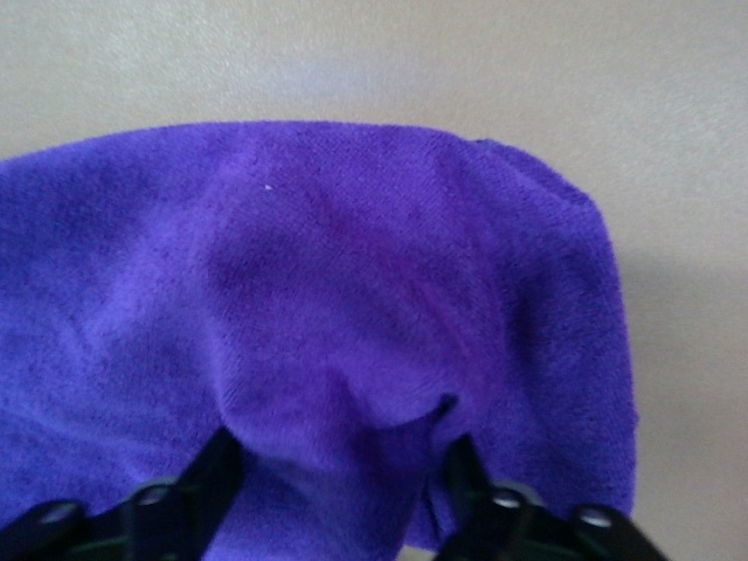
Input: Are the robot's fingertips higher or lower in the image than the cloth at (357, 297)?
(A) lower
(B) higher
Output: A
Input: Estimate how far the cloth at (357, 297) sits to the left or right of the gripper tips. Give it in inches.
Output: Right 0.2 inches.
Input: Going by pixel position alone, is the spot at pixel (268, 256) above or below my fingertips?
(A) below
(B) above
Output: B
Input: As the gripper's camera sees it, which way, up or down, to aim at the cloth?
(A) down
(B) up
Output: B
